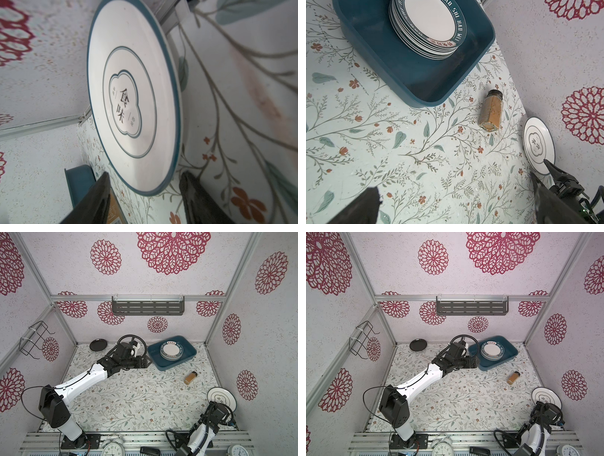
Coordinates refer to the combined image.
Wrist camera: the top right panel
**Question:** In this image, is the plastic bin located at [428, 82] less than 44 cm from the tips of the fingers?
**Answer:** Yes

